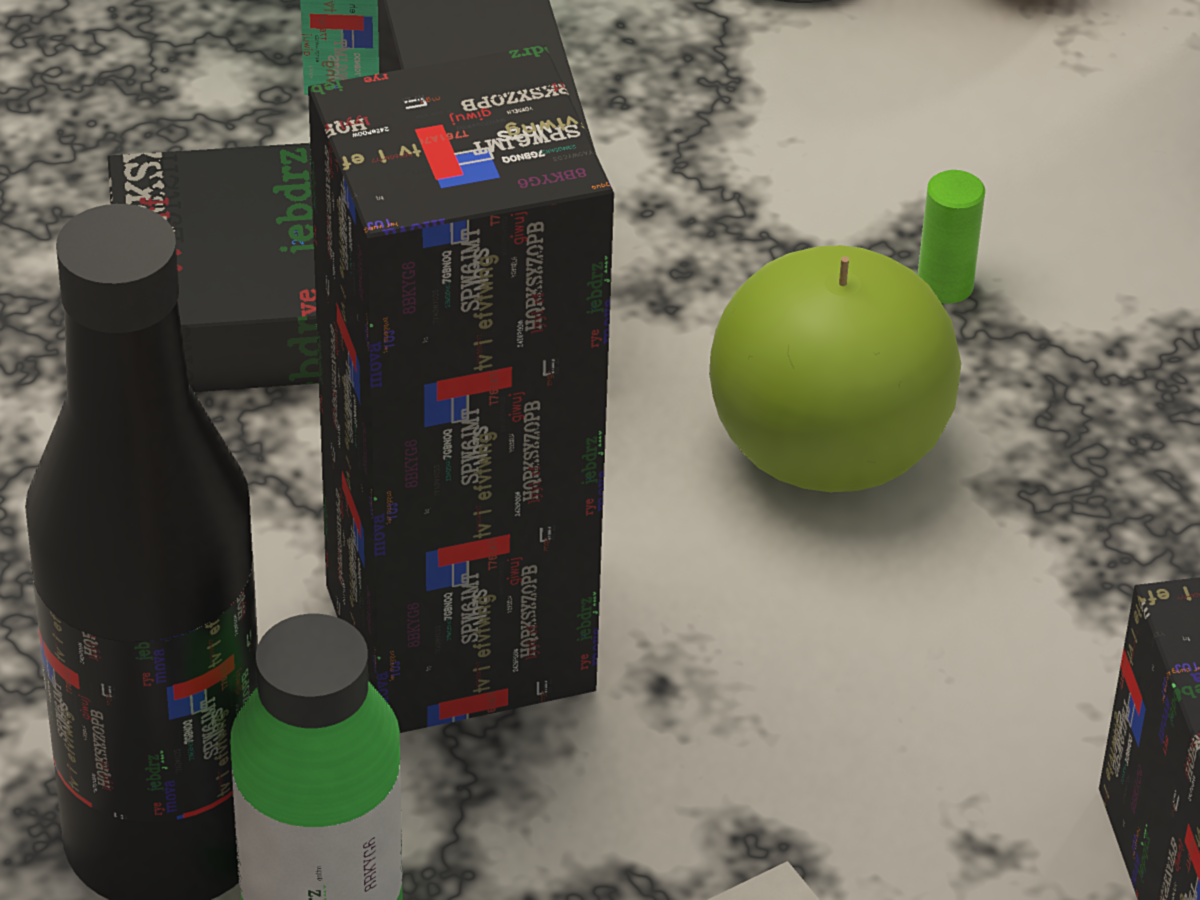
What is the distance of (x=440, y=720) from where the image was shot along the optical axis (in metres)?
1.18

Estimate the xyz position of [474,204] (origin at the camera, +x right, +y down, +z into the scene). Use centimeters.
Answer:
(-3.3, -6.5, 104.2)

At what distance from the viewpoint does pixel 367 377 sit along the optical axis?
42.28 inches

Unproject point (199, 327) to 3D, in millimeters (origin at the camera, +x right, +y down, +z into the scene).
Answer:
(-129, -39, 1258)

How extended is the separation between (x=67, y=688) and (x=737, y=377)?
25.4 cm

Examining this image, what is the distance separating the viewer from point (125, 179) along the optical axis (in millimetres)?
1306

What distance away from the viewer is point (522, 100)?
1073 mm

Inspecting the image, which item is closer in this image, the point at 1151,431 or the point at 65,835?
the point at 65,835

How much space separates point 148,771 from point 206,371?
0.723 ft

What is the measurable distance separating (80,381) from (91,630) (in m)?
0.08

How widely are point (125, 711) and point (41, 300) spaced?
0.28 metres

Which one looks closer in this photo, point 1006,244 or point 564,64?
point 564,64

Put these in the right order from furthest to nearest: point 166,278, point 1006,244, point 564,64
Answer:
point 1006,244 > point 564,64 > point 166,278

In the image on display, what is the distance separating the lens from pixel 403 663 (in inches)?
45.44

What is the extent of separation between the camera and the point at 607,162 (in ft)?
4.48

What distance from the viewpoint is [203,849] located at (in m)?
1.11

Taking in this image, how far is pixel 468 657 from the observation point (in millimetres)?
1161
